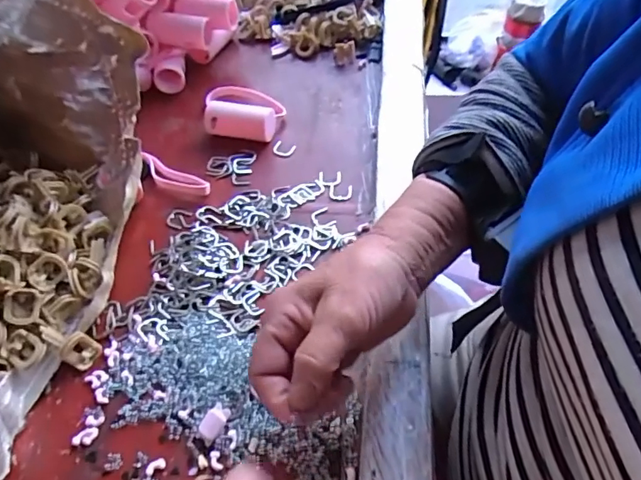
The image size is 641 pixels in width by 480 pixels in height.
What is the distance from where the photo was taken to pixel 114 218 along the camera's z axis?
41.0cm

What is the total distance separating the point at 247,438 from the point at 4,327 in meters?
0.179

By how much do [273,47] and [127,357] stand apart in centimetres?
38.5

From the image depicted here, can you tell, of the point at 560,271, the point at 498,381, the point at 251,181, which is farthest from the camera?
the point at 251,181

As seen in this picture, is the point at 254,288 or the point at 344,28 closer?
the point at 254,288

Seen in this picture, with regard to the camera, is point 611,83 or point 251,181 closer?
point 611,83

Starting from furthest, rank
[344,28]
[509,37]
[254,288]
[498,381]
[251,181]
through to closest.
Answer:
[509,37] > [344,28] > [251,181] > [254,288] > [498,381]

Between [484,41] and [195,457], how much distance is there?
1.220 meters

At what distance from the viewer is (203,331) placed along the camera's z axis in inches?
13.82

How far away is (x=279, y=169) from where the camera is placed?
1.500ft

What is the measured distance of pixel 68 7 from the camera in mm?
350

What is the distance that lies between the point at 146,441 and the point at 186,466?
0.032 metres

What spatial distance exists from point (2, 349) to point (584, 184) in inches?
13.93

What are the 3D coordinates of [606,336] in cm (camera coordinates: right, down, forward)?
(9.7, 3.3, 17.1)

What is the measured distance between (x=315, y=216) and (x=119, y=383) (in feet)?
0.645

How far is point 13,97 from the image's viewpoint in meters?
0.414

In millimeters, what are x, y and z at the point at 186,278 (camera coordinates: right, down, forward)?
(-102, 30, 379)

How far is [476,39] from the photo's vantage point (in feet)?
4.043

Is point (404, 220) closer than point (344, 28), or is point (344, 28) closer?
point (404, 220)

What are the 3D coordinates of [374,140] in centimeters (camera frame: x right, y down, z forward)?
(5.0, -9.3, 47.4)

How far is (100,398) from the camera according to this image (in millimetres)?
330

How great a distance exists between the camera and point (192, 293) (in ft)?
1.224

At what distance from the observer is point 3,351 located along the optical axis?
0.328m
